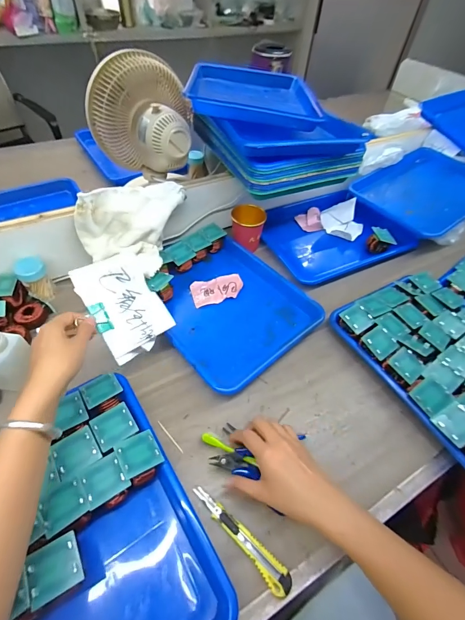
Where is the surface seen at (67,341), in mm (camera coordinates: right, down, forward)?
(-191, 37, 363)

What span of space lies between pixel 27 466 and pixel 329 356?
1.421 ft

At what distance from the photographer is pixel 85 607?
322 mm

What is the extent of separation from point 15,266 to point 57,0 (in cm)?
170.4

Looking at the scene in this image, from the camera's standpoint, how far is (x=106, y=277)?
446 mm

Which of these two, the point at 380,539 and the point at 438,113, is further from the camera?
the point at 438,113

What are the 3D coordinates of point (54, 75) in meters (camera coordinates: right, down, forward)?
(-0.920, -1.213, 1.623)

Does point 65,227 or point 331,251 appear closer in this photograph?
point 65,227

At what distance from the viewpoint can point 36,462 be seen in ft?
0.974

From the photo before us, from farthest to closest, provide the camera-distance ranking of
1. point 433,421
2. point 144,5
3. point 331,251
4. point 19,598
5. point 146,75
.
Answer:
point 144,5, point 331,251, point 146,75, point 433,421, point 19,598

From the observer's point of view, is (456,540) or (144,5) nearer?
(456,540)

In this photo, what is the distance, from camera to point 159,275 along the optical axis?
0.568 m

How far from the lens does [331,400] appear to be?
1.607 feet

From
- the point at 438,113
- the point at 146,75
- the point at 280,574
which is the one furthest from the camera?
the point at 438,113

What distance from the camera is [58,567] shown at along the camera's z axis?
0.309m

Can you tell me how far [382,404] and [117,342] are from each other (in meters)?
0.414

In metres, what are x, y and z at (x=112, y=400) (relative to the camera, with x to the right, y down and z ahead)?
(-0.161, 0.122, 0.421)

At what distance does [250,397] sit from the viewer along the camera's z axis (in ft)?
1.582

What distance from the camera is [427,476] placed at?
0.419 m

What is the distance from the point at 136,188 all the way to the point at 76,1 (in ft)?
5.547

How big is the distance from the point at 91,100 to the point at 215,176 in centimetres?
26.7

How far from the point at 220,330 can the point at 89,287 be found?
22.9 centimetres

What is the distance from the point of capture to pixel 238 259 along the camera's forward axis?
0.659 metres
